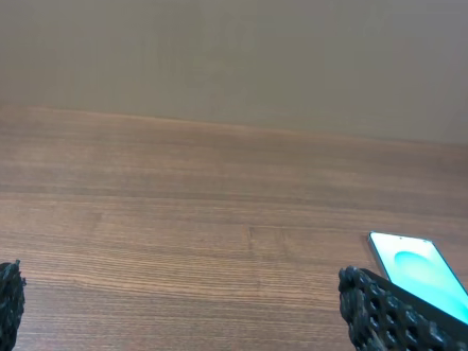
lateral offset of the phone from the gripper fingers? 22.8 cm right
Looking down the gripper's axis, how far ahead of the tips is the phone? ~19.0 cm
